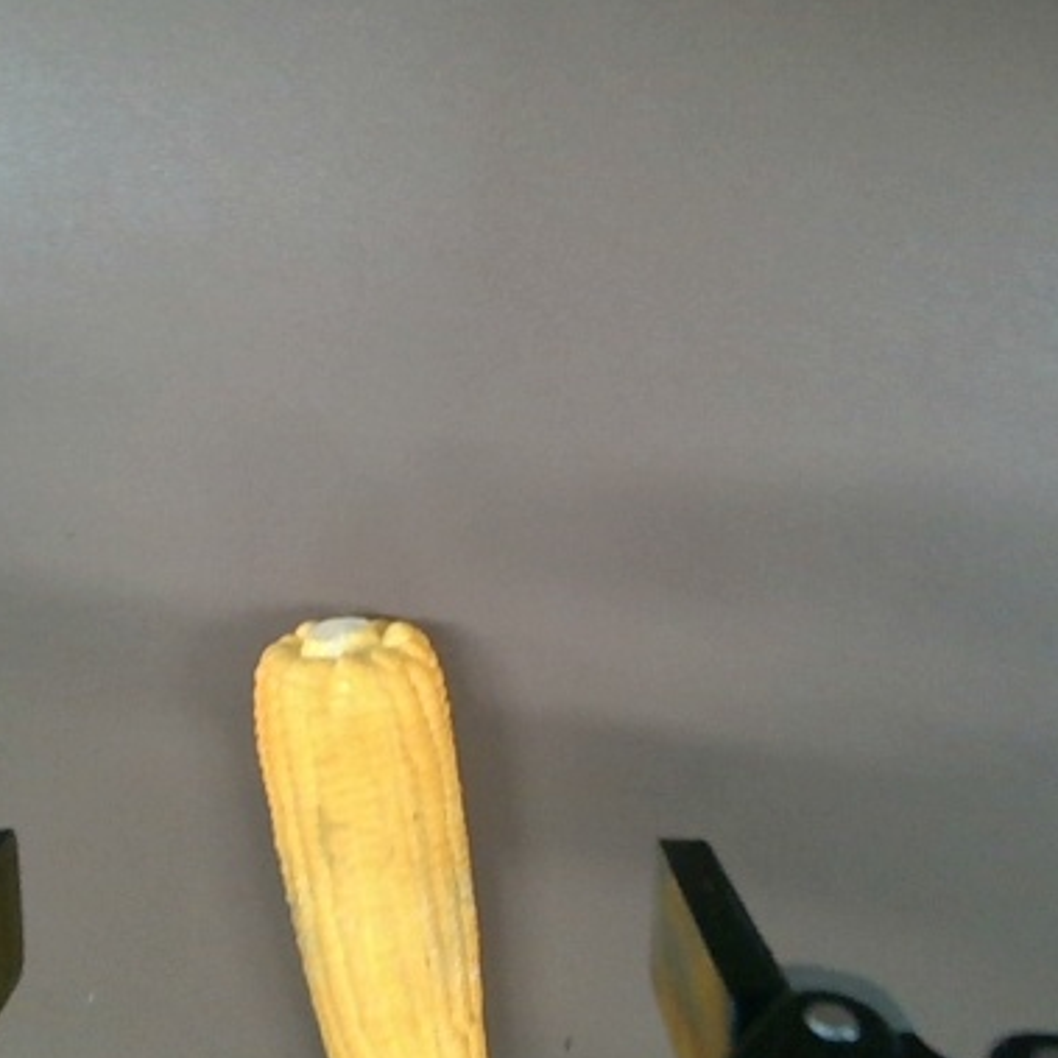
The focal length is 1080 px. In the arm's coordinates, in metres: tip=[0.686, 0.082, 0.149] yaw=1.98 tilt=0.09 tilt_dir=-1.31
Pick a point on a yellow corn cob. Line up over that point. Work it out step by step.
Yellow corn cob: pixel (350, 690)
Where the gripper would land: (410, 656)
Offset right in the picture ≈ -0.015 m
Offset up in the picture ≈ -0.007 m
Picture right, in the arm's axes = (cos(yaw), sin(yaw)) = (cos(1.98), sin(1.98)) = (-0.398, 0.917)
Picture up, in the arm's axes = (-sin(yaw), cos(yaw)) = (-0.917, -0.398)
Move = offset right * picture right + offset up * picture up = -0.015 * (-0.398, 0.917) + (-0.007) * (-0.917, -0.398) = (0.012, -0.011) m
Target = tip + move = (0.686, 0.082) + (0.012, -0.011) = (0.698, 0.071) m
Distance to move = sqrt(0.012^2 + (-0.011)^2) = 0.016 m
Lined up before the move (within 0.02 m)? 0.016 < 0.02, so yes
